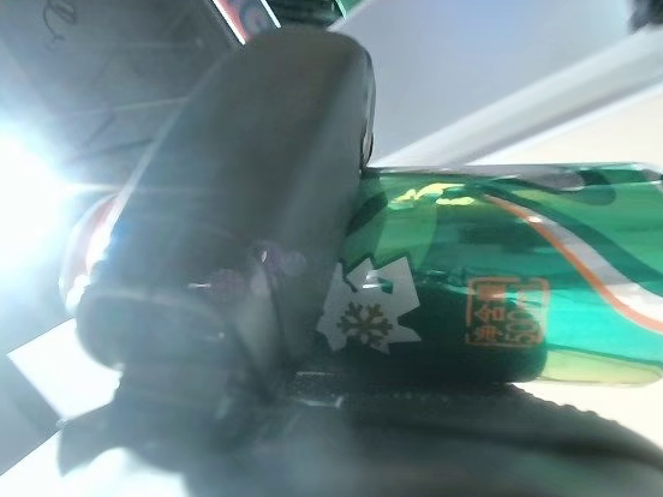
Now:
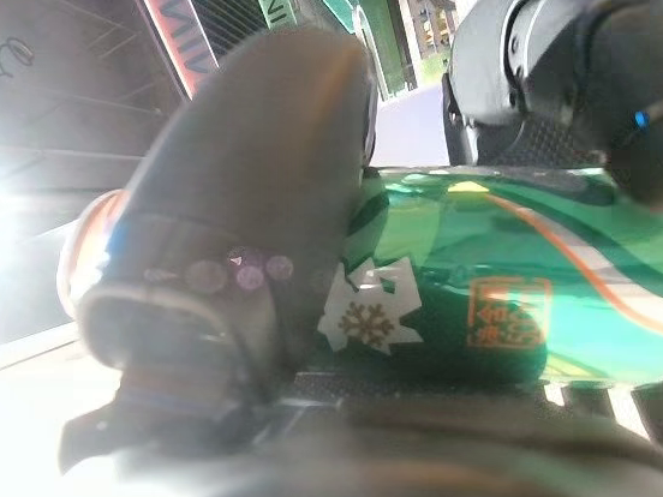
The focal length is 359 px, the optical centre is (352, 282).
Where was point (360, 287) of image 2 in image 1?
moved
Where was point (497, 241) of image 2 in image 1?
moved
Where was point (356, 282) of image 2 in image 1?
moved
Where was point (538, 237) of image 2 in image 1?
moved
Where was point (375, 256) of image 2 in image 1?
moved
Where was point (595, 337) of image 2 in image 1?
moved
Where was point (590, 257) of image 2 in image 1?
moved
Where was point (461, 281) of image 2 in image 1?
moved
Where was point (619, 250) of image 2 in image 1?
moved
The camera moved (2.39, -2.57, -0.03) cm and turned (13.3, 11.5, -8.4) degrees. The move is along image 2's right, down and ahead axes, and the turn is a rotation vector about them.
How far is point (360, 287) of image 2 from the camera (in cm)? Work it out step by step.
Match in image 1: it moved, so can't triangulate
Depth ≈ 6.9 cm
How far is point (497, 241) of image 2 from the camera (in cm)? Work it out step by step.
Match in image 1: it moved, so can't triangulate
Depth ≈ 7.1 cm
